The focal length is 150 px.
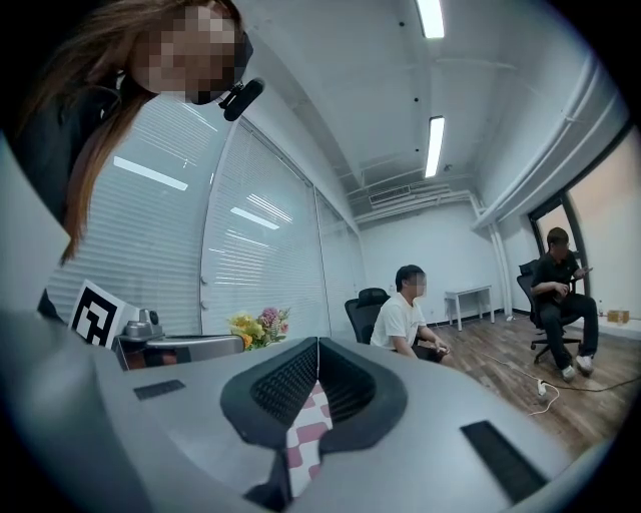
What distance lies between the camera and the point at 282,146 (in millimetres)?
1159

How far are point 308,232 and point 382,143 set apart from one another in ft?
7.14

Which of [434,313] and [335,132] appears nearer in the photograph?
[335,132]

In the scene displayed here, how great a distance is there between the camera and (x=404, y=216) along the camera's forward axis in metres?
3.21

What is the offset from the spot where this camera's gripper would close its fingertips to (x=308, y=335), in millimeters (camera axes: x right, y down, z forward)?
(-82, 494, 960)

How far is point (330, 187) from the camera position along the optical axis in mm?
2176

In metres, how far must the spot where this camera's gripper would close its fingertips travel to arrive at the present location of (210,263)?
0.63

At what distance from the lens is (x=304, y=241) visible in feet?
4.22

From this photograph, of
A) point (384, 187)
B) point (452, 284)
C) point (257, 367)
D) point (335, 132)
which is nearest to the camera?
point (257, 367)

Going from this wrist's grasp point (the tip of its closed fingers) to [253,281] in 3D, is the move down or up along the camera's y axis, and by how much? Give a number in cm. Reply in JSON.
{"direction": "down", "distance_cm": 4.4}

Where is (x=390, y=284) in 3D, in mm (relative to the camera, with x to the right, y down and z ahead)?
(1544, 486, 3169)

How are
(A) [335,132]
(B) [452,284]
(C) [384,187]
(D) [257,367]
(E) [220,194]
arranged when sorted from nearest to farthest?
1. (D) [257,367]
2. (E) [220,194]
3. (A) [335,132]
4. (B) [452,284]
5. (C) [384,187]

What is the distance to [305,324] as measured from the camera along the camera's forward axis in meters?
1.06

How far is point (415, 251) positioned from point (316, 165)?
2.67m

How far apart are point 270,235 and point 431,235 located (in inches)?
134.31

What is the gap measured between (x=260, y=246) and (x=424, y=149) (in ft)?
10.66

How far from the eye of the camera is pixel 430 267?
2.83 meters

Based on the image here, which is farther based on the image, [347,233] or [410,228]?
[410,228]

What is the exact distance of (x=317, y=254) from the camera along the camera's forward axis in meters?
1.45

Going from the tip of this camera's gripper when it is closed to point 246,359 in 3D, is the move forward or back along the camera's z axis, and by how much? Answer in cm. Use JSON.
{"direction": "back", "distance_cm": 3.6}

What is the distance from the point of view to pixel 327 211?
192.7 cm

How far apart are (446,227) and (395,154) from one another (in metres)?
1.93

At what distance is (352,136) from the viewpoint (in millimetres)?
1936

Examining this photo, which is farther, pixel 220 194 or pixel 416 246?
pixel 416 246

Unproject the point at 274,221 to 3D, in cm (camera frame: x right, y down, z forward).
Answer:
(-31.1, -27.4, 98.0)

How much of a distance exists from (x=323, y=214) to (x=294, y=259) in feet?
2.93

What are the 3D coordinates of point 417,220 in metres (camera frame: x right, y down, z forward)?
(2.218, -0.953, 3.066)
